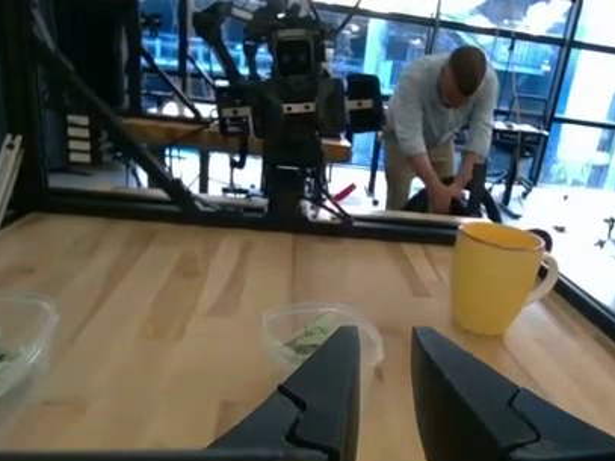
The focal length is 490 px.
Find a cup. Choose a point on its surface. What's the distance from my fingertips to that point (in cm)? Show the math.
Where the fingertips would meet: at (395, 354), depth ≈ 10.9 cm
Cup: at (497, 251), depth ≈ 47.4 cm
Forward = object depth - fingertip depth = 47.4 - 10.9 = 36.5 cm
Right of the fingertips ≈ 13.4 cm
Down from the fingertips ≈ -3.7 cm
Distance = sqrt(forward^2 + right^2 + down^2) = sqrt(36.5^2 + 13.4^2 + (-3.7)^2) = 39.1 cm
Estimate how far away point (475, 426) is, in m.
0.069
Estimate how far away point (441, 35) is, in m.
4.404
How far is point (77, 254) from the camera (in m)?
0.582
